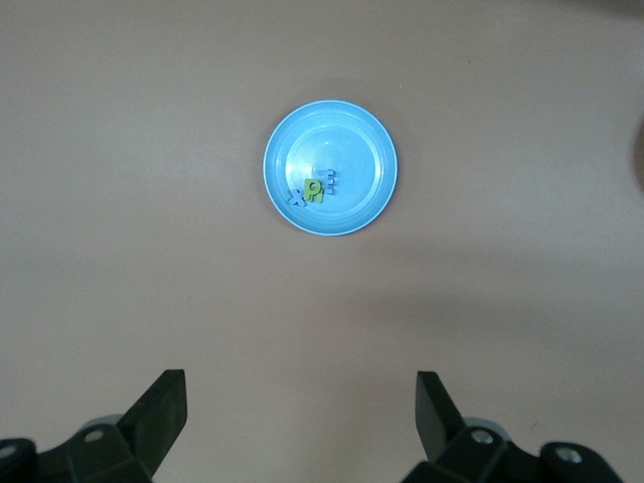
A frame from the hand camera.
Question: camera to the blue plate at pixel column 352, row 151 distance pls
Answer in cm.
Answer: The camera is 59.3 centimetres from the blue plate at pixel column 352, row 151.

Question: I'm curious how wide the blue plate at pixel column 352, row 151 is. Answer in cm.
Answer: I'd estimate 20.1 centimetres.

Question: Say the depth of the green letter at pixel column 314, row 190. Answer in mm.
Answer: Its depth is about 598 millimetres.

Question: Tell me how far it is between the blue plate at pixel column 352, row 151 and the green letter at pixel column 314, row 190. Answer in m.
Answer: About 0.083 metres.

